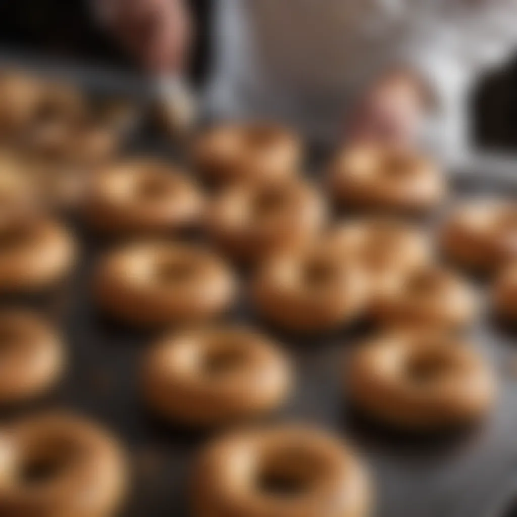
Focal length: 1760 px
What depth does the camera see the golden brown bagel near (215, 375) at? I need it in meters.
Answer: 1.17m
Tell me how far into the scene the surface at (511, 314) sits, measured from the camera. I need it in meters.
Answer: 1.24m
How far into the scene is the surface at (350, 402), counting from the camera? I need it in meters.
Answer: 1.16m
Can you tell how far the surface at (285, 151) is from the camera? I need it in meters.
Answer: 1.44m
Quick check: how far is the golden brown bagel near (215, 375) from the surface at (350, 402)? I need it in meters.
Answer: 0.09m
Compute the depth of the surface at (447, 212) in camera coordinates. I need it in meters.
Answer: 1.38m
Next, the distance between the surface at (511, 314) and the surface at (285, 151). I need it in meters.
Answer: 0.28m
